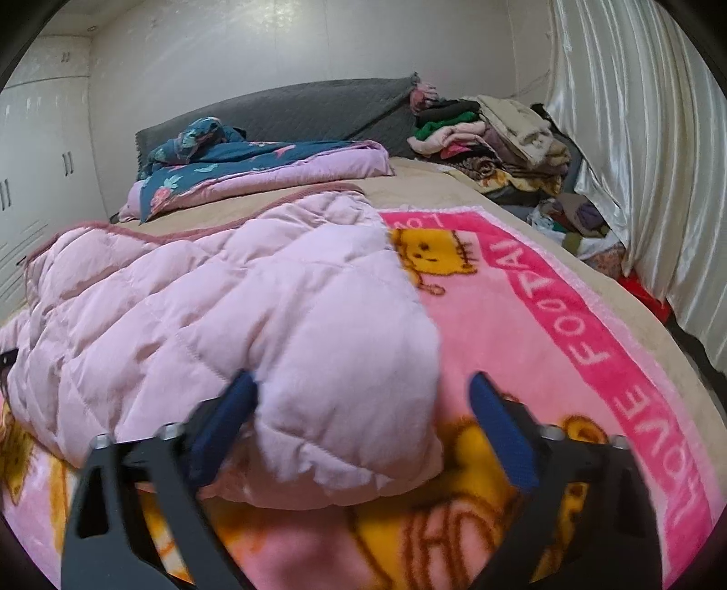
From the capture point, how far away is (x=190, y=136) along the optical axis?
3.435 ft

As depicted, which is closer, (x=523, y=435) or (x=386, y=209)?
(x=523, y=435)

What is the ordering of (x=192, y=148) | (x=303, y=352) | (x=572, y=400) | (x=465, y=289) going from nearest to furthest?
1. (x=303, y=352)
2. (x=572, y=400)
3. (x=465, y=289)
4. (x=192, y=148)

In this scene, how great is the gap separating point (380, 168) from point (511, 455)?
1.151 meters

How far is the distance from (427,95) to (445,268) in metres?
1.671

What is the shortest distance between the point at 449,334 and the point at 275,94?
202.7 centimetres

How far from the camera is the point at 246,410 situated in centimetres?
9.3

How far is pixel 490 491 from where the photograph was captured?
0.117 metres

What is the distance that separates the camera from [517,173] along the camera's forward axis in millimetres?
1262

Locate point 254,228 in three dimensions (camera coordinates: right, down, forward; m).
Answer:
(-0.081, -0.050, 0.194)

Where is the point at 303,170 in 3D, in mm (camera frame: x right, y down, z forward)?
(-242, -505, 1040)

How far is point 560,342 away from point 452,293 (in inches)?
5.39

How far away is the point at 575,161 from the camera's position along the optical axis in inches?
44.47

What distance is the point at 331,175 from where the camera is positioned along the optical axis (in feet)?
3.432

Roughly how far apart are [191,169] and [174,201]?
18.7 centimetres

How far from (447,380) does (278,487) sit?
0.488 feet

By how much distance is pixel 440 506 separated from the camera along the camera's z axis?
121mm

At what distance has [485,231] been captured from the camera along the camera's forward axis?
44.9cm

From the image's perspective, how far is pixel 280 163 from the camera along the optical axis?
1.084 meters

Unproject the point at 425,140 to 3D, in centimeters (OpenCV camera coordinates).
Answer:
(36.4, -91.4, 144.3)

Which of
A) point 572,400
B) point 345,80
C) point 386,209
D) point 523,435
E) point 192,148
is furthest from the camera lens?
point 345,80

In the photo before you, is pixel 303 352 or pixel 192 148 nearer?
pixel 303 352

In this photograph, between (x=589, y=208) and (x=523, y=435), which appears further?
(x=589, y=208)
